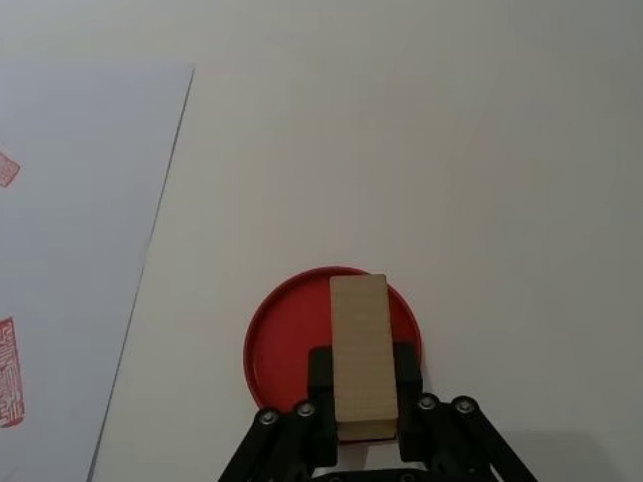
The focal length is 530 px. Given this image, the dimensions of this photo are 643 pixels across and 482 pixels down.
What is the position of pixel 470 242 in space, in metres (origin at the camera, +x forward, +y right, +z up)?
(0.213, 0.061, -0.001)

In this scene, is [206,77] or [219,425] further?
[206,77]

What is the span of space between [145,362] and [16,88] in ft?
0.540

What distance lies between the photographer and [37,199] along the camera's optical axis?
0.240 m

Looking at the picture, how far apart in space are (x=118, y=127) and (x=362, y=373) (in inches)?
6.81

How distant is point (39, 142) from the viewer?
25.4 cm

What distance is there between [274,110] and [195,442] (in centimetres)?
14.8

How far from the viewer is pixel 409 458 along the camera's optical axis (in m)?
0.151

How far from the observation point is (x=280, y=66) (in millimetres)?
262

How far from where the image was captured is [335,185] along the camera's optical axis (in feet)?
0.757

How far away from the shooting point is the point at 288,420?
15.0cm

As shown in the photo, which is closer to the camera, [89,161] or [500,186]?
[500,186]

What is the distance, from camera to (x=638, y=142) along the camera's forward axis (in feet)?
0.744

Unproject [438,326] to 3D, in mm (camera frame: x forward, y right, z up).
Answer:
(199, 44, -32)

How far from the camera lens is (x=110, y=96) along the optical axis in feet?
0.862

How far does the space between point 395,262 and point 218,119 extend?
0.359 ft

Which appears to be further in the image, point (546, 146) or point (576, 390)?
point (546, 146)

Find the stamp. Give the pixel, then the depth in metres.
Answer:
(359,354), 0.157 metres
